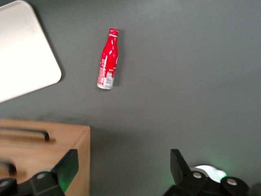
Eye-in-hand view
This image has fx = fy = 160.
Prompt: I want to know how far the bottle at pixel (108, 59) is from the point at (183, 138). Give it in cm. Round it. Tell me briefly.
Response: The 3D distance between the bottle at pixel (108, 59) and the point at (183, 138) comes to 41 centimeters.

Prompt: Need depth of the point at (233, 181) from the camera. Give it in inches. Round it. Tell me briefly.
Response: Along the camera's viewing axis, the point at (233, 181) is 3 inches out.

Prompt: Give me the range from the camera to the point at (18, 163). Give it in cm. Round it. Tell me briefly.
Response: In this image, the depth of the point at (18, 163) is roughly 37 centimeters.

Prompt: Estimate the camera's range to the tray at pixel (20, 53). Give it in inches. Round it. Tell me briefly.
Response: Looking through the camera, the tray at pixel (20, 53) is about 20 inches away.

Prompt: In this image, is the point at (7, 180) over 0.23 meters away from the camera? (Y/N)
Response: N

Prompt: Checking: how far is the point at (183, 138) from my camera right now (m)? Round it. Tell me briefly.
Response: Seen from the camera, the point at (183, 138) lies at a depth of 0.61 meters.

